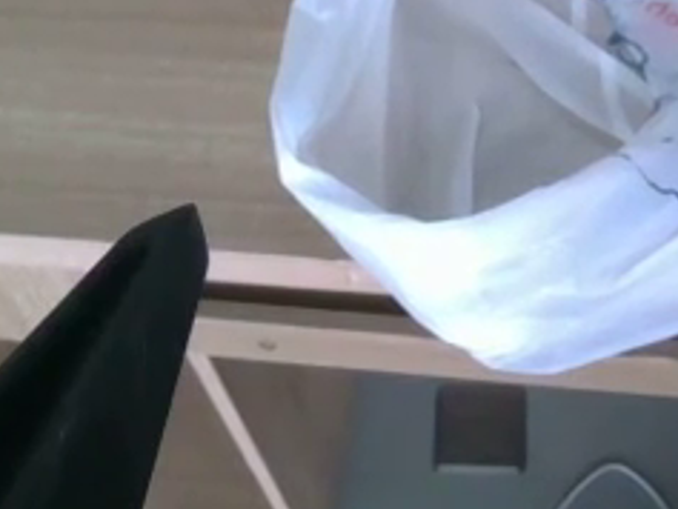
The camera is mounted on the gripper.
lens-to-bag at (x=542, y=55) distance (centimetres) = 52.9
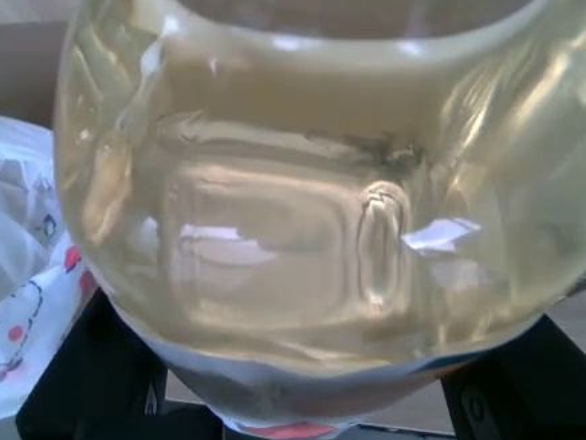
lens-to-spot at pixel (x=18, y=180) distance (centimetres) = 48.4
